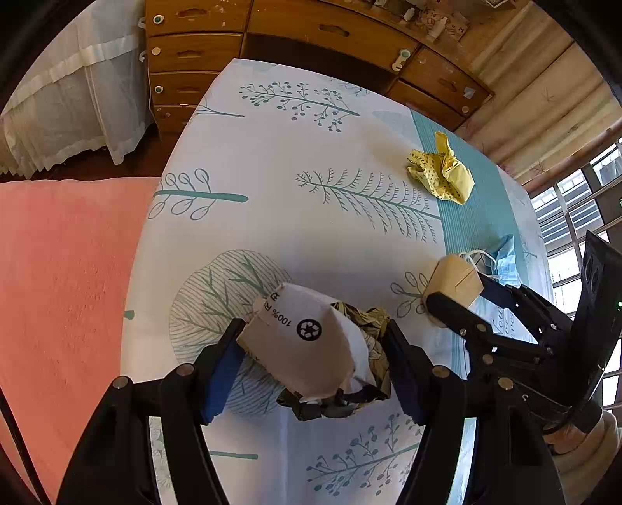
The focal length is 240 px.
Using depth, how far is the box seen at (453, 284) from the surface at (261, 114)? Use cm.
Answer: 21.7
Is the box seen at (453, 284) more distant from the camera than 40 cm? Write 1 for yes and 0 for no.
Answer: 0
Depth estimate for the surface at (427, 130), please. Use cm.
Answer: 26.4
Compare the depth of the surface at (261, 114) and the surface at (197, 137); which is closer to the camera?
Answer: surface at (197, 137)
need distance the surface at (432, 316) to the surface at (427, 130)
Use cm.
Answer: 24.9
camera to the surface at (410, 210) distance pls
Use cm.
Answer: 20.0
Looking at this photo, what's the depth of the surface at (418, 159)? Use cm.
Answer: 18.6
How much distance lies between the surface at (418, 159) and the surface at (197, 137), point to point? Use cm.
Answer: 19.0
